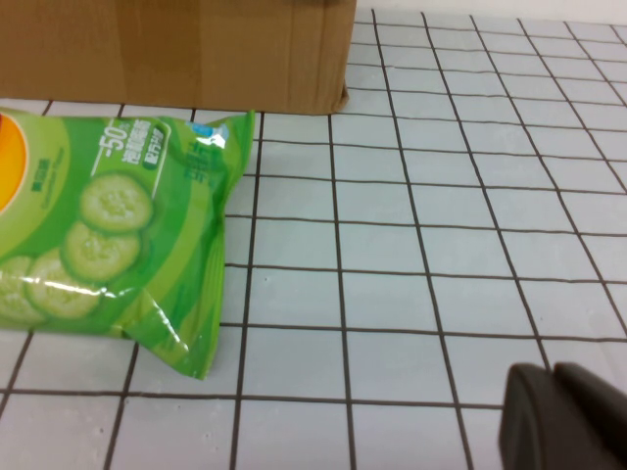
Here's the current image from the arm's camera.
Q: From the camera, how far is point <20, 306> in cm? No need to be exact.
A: About 24 centimeters
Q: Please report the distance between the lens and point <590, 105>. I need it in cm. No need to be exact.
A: About 47 centimeters
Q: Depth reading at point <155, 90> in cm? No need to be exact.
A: About 40 centimeters
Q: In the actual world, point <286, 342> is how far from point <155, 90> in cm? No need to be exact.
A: About 22 centimeters
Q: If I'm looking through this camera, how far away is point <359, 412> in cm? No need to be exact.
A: About 26 centimeters
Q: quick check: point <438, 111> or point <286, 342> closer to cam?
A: Point <286, 342>
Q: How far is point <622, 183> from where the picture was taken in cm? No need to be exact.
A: About 40 centimeters
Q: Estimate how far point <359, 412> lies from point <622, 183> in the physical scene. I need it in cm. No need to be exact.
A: About 26 centimeters
